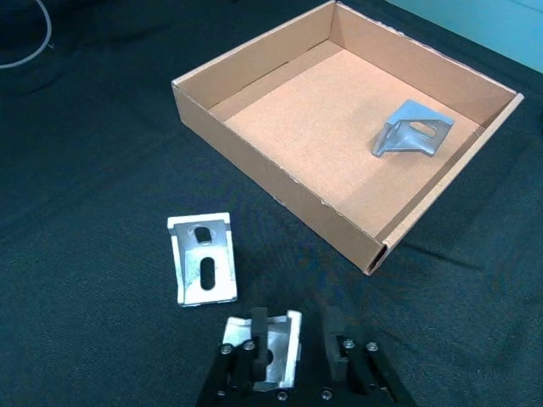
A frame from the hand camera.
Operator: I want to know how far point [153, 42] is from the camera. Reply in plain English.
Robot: 13.8 inches from the camera.
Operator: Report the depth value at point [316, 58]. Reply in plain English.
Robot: Somewhere near 13.7 inches.
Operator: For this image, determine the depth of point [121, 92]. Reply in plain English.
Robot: Close to 12.1 inches.
